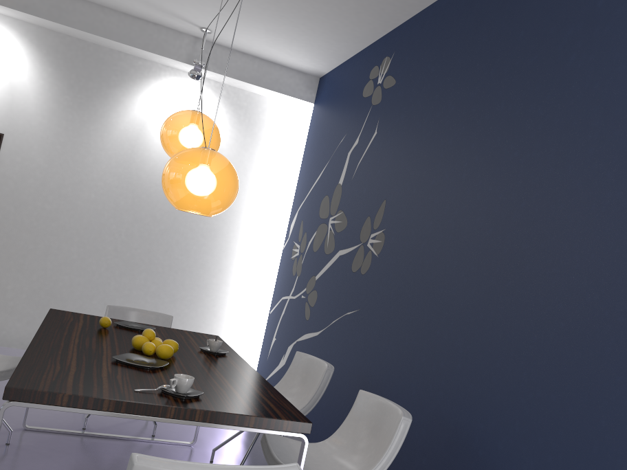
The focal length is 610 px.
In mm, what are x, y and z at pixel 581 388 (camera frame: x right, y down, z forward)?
(1077, 618, 2430)

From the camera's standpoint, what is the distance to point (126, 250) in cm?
648

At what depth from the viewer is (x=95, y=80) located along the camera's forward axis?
6350 millimetres

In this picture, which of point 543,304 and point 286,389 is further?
point 286,389

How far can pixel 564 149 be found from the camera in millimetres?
2833

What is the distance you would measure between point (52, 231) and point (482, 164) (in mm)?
4579

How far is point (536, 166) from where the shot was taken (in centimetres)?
299

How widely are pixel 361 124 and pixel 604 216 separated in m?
3.06

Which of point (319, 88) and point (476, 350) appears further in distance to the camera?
point (319, 88)

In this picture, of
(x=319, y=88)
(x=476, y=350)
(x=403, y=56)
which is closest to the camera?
(x=476, y=350)

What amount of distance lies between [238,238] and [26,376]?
15.3 ft

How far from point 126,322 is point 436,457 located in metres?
2.10

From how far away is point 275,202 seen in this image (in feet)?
23.0

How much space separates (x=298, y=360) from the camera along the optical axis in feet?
13.9

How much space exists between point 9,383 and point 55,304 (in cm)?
444

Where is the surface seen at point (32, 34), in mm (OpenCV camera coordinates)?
(-2804, -2001, 6148)

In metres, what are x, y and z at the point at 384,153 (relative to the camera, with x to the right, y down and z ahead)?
(0.55, -0.63, 4.73)

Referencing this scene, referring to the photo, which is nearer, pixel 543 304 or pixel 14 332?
pixel 543 304

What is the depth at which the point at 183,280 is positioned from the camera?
6678 millimetres

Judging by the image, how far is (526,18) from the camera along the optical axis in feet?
11.0

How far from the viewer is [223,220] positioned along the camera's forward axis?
6.81 metres

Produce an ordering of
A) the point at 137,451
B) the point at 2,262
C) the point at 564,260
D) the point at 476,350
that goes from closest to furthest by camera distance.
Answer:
the point at 564,260, the point at 476,350, the point at 137,451, the point at 2,262

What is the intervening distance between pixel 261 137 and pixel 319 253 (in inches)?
77.2
